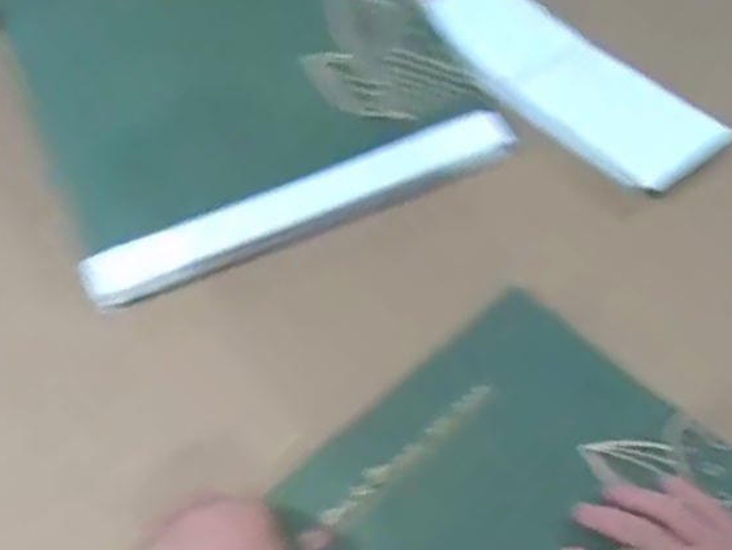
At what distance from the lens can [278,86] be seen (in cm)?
73.6

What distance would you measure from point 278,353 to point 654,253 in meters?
0.29

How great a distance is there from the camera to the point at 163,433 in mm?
606

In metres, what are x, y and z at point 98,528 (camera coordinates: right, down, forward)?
(-0.173, 0.167, 0.579)

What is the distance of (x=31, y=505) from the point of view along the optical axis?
22.98 inches

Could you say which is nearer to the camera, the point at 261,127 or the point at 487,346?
the point at 487,346

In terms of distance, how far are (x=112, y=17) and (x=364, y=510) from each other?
17.39 inches

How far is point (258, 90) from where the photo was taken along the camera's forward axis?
739 mm

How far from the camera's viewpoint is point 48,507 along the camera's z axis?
0.58m

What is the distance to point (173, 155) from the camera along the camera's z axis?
0.77 m

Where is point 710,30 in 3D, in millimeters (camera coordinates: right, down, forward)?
(290, -204, 722)

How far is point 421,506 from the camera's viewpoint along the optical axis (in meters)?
0.53

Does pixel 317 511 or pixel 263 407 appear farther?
pixel 263 407

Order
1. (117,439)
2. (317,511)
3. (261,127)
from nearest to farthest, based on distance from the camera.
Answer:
(317,511)
(117,439)
(261,127)

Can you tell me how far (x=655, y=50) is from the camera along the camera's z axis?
79.9 cm

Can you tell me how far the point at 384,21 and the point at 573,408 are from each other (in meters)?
0.38

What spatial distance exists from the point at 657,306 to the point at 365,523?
10.63 inches

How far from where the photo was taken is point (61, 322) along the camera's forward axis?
623 millimetres

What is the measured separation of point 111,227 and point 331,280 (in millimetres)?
259

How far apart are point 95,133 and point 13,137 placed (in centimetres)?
7.5

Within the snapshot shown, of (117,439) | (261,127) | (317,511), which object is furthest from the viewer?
(261,127)

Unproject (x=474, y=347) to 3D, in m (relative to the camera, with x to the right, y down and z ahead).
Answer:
(0.072, 0.048, 0.564)

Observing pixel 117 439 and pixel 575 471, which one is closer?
pixel 575 471
